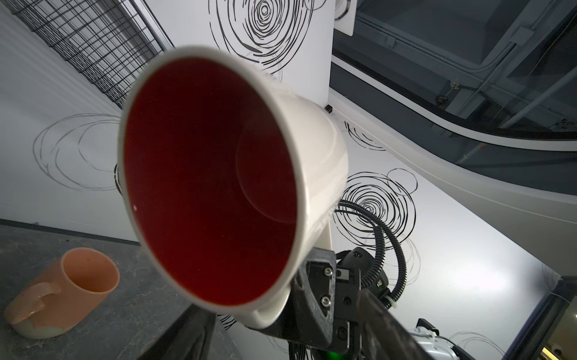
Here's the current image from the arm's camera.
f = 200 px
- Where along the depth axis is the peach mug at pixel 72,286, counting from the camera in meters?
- ~0.282 m
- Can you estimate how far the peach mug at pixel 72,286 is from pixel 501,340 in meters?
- ~1.081 m
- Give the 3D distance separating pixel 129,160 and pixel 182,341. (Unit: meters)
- ~0.061 m
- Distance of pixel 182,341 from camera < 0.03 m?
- No
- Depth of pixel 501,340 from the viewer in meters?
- ~0.627 m
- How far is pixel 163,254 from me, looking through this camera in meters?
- ~0.076 m
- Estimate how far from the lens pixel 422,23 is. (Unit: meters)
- ~1.938 m
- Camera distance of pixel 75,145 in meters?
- ~0.411 m
